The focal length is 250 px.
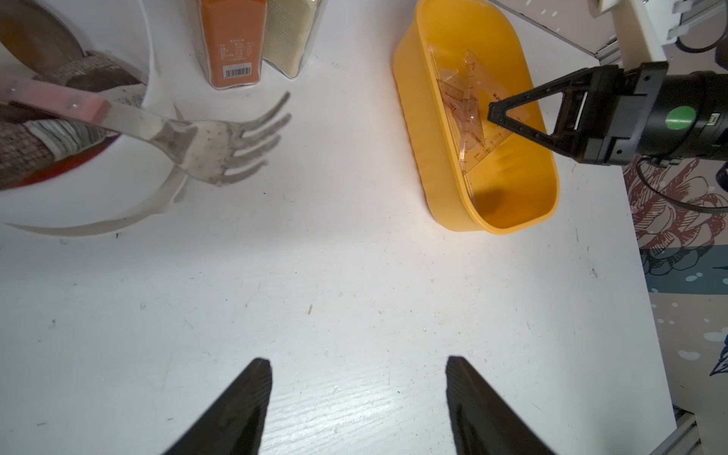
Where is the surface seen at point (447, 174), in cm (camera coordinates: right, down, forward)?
(8.3, -4.2, 24.0)

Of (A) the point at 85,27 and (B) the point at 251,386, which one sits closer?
(B) the point at 251,386

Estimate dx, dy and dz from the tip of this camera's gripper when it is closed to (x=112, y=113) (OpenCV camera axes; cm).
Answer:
(-10.1, -9.2, 0.9)

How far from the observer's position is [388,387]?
0.790ft

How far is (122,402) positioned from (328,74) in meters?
0.299

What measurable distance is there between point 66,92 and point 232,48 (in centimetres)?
10.1

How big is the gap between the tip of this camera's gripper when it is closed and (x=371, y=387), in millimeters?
166

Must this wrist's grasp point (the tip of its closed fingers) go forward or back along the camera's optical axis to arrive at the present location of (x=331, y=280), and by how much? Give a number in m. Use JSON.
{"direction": "forward", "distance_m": 0.138}

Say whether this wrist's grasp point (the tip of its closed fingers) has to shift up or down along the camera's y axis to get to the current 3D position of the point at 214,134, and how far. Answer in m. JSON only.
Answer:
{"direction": "up", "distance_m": 0.081}

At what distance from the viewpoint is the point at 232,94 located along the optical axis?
8.72 inches

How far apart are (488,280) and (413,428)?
17.7 centimetres

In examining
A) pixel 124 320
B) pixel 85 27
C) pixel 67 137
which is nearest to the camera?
pixel 67 137

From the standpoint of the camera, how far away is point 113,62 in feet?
0.503

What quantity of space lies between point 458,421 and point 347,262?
0.166 m

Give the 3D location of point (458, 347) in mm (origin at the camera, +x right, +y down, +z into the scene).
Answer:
(110, 130, 283)

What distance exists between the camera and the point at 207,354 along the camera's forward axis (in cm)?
18.6

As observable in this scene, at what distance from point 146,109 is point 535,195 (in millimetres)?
366

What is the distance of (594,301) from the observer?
0.414 meters

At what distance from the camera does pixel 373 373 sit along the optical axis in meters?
0.237

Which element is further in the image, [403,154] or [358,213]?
[403,154]

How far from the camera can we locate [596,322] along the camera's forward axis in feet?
1.335

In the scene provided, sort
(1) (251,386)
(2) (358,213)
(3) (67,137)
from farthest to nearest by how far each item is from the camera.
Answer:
(2) (358,213) → (3) (67,137) → (1) (251,386)

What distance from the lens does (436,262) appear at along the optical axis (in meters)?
0.288

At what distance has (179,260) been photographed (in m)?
0.188

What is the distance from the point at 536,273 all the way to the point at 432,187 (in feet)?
0.731

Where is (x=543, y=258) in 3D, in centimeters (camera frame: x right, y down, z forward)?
(27.0, 5.0, 37.4)

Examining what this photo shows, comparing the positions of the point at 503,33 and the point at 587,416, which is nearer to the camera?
the point at 503,33
